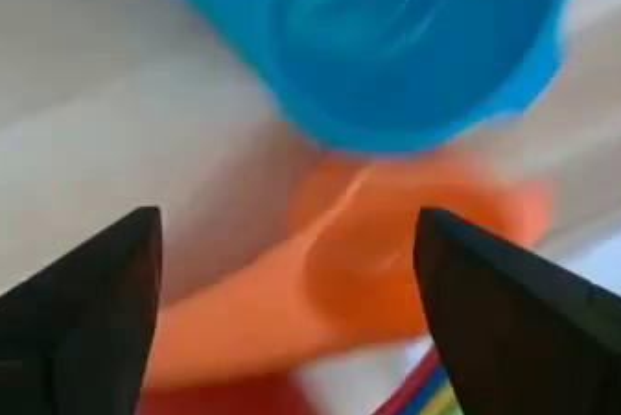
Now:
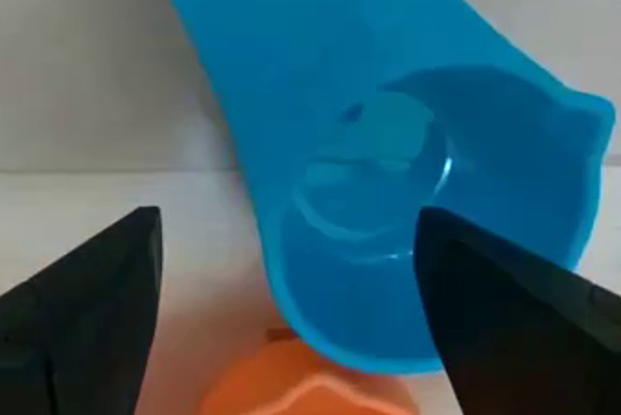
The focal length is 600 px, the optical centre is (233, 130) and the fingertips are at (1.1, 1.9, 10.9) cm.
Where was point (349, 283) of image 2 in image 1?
[367, 84]
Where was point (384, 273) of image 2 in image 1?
[401, 61]
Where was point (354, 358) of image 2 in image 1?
[388, 146]
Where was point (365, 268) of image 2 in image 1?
[382, 64]
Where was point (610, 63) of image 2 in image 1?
out of view
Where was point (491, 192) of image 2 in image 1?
out of view
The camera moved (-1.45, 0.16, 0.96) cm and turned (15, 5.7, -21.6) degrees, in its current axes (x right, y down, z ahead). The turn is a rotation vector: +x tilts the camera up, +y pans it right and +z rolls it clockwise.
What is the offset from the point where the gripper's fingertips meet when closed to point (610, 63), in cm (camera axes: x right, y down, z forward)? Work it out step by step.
In image 1: out of view, so can't triangulate
Depth by eye ≈ 14.9 cm
Right of the camera = (x - centre x) · depth / focal length = (610 - 233) · 14.9 / 600 = 9.4 cm
Down from the camera = (y - centre y) · depth / focal length = (63 - 130) · 14.9 / 600 = -1.7 cm
From the fingertips = (right, down, depth) - fingertips = (9.4, -1.7, 14.9) - (1.1, 1.9, 10.9) = (8.3, -3.6, 4.0) cm
Between the fingers? no
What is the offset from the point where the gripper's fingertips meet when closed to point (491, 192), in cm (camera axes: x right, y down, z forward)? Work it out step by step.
In image 1: out of view, so can't triangulate
Depth by eye ≈ 13.4 cm
Right of the camera = (x - centre x) · depth / focal length = (491 - 233) · 13.4 / 600 = 5.8 cm
Down from the camera = (y - centre y) · depth / focal length = (192 - 130) · 13.4 / 600 = 1.4 cm
From the fingertips = (right, down, depth) - fingertips = (5.8, 1.4, 13.4) - (1.1, 1.9, 10.9) = (4.7, -0.5, 2.5) cm
Between the fingers? no
